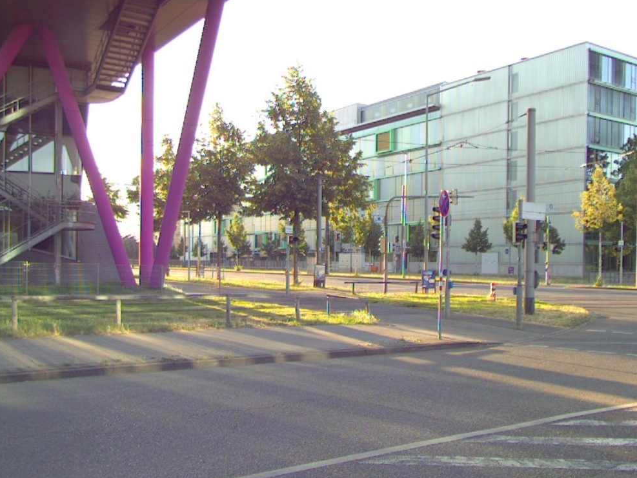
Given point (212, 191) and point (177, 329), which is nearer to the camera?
point (177, 329)

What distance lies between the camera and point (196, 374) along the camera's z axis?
350 inches

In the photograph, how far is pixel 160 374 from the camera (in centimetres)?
886

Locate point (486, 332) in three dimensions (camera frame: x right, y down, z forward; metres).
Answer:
(4.07, 2.22, 15.99)

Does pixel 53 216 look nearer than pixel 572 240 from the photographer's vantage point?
Yes

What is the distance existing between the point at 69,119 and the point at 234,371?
972 inches

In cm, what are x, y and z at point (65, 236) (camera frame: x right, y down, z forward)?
(-1435, -12, 3488)

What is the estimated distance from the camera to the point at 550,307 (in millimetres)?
21644

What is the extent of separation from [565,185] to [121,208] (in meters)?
52.6

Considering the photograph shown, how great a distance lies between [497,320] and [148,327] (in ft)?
34.3

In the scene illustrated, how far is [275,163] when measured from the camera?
43551 millimetres

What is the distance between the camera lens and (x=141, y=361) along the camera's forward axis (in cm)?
962

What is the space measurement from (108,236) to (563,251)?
6183cm

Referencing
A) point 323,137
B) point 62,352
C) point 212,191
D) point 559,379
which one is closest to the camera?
point 559,379

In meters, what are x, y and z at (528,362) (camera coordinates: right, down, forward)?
(3.43, 1.97, 10.77)

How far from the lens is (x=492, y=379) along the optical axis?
9030mm

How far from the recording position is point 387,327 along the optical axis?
15.1 metres

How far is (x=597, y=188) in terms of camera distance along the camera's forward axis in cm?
4077

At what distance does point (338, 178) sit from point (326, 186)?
845 millimetres

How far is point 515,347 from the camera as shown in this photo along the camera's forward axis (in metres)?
13.0

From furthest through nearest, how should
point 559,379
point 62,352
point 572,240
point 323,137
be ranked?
point 572,240
point 323,137
point 62,352
point 559,379

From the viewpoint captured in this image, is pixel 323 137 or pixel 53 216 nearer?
pixel 53 216

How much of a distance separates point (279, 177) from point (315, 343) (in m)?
26.7
